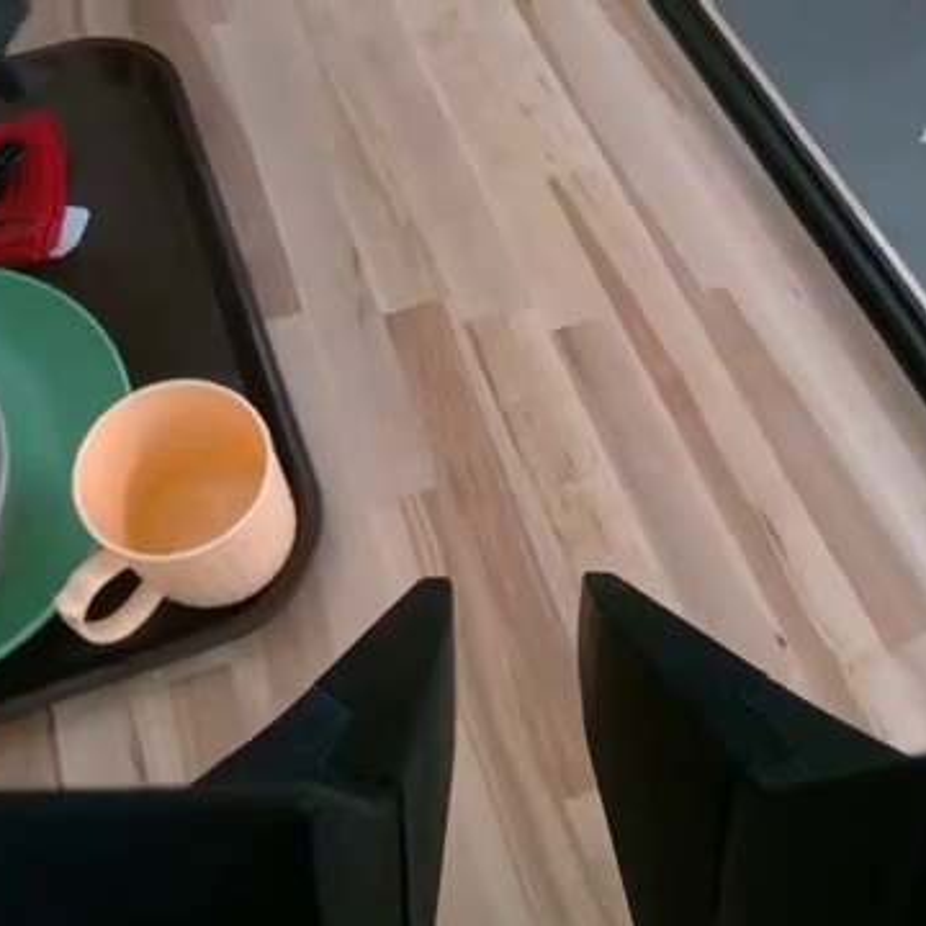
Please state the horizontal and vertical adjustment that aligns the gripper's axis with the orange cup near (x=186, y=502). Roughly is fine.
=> left 0.13m, then down 0.11m
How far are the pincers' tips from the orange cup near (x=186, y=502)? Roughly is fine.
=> 0.33m
